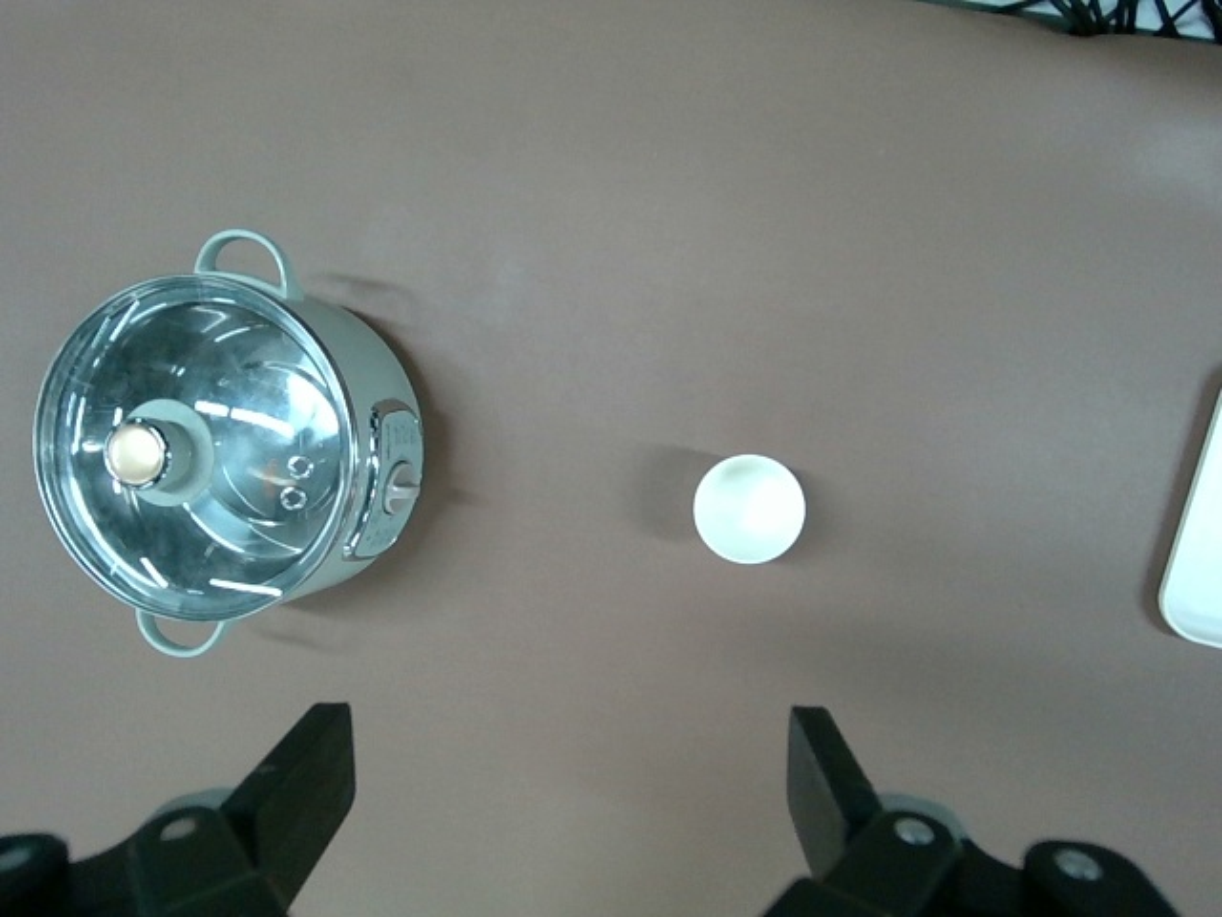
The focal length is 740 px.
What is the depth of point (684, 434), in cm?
60.4
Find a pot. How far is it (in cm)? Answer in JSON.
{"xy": [231, 438], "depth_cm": 56.8}
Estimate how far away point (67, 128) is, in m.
0.65
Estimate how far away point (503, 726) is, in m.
0.64
